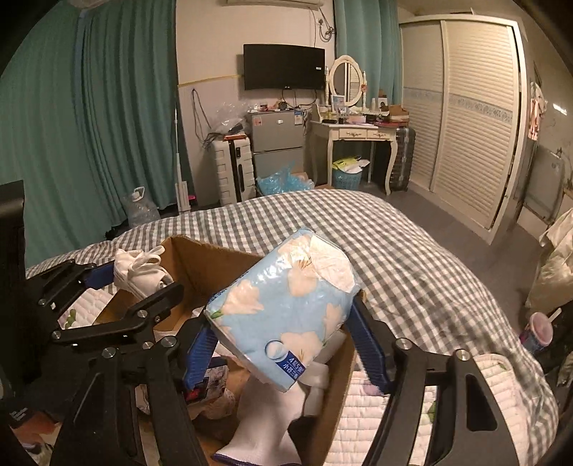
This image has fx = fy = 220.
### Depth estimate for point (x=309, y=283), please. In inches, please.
approximately 4.0 in

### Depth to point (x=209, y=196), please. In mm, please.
approximately 1973 mm

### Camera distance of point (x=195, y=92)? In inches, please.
approximately 55.7 in

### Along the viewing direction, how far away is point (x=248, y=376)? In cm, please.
approximately 21.0 cm

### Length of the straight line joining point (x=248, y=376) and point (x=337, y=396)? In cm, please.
approximately 12.4 cm

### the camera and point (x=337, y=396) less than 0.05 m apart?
no

